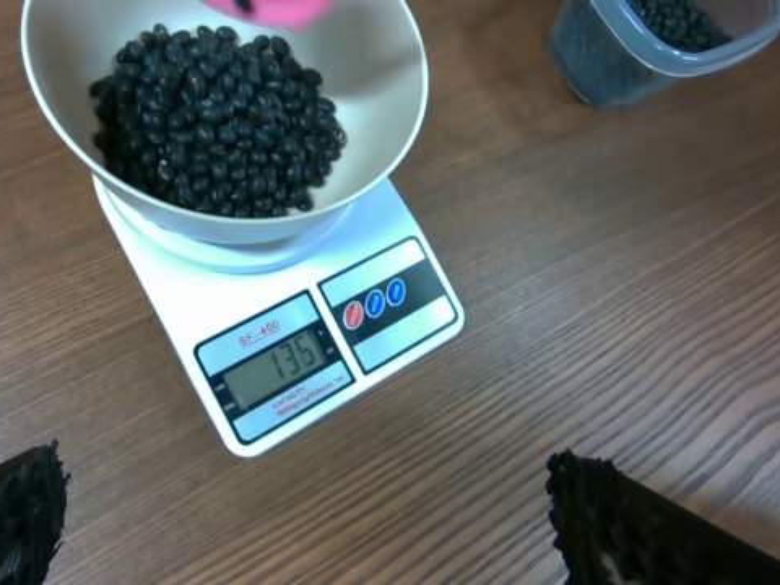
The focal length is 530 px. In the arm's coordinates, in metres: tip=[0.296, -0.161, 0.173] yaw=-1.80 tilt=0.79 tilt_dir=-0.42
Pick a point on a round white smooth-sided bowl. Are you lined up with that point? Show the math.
Round white smooth-sided bowl: at (361, 46)
Where the gripper would land if lowered vertically: (251, 470)
Offset right in the picture: about 0.042 m
Offset up in the picture: about 0.211 m
Picture right, in the arm's axes = (cos(yaw), sin(yaw)) = (cos(-1.80), sin(-1.80)) = (-0.227, -0.974)
Picture up, in the arm's axes = (-sin(yaw), cos(yaw)) = (0.974, -0.227)
Move = offset right * picture right + offset up * picture up = 0.042 * (-0.227, -0.974) + 0.211 * (0.974, -0.227) = (0.196, -0.089) m
New position = tip + move = (0.296, -0.161) + (0.196, -0.089) = (0.492, -0.250) m
Length of the move = sqrt(0.196^2 + (-0.089)^2) = 0.215 m
Lined up (within 0.02 m)? 0.215 >= 0.02, so no
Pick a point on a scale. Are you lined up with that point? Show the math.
Scale: at (299, 316)
Where the gripper would land if lowered vertically: (251, 470)
Offset right in the picture: about 0.020 m
Offset up in the picture: about 0.078 m
Picture right, in the arm's axes = (cos(yaw), sin(yaw)) = (cos(-1.80), sin(-1.80)) = (-0.227, -0.974)
Picture up, in the arm's axes = (-sin(yaw), cos(yaw)) = (0.974, -0.227)
Move = offset right * picture right + offset up * picture up = 0.020 * (-0.227, -0.974) + 0.078 * (0.974, -0.227) = (0.071, -0.037) m
New position = tip + move = (0.296, -0.161) + (0.071, -0.037) = (0.367, -0.198) m
Length of the move = sqrt(0.071^2 + (-0.037)^2) = 0.080 m
Lined up (within 0.02 m)? 0.080 >= 0.02, so no
